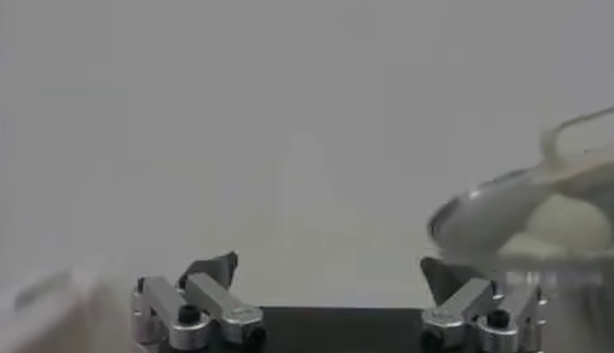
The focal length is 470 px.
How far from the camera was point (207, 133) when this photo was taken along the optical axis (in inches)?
28.07

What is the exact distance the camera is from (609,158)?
0.47 meters

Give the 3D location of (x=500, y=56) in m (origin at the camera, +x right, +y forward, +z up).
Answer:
(0.280, 0.663, 0.174)

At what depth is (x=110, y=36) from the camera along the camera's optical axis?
0.71 meters

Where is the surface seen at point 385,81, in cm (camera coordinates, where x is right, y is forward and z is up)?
(11.6, 68.4, 14.0)

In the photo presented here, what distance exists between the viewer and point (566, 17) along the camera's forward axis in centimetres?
64.4

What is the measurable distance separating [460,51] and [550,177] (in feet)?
0.85

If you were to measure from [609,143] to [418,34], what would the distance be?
0.32 m

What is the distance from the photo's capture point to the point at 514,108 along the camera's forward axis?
670 mm

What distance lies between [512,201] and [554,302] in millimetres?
226

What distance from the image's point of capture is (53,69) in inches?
28.38

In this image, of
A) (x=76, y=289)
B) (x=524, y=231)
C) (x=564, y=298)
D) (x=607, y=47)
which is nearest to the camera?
(x=564, y=298)

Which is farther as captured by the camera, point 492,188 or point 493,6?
point 493,6

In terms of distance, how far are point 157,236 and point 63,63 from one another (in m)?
0.31

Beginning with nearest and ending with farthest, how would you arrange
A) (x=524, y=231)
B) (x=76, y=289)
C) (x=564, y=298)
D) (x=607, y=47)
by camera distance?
(x=564, y=298), (x=524, y=231), (x=607, y=47), (x=76, y=289)

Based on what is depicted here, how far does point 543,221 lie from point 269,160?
0.39 m

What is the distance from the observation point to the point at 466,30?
663mm

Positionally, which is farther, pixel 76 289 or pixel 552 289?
pixel 76 289

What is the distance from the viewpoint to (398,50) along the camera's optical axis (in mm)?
677

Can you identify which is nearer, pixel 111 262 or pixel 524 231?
pixel 524 231

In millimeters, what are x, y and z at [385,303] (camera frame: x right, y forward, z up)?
(119, 721, -192)

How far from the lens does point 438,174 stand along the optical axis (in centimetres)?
69.3

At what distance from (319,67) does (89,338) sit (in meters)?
0.56
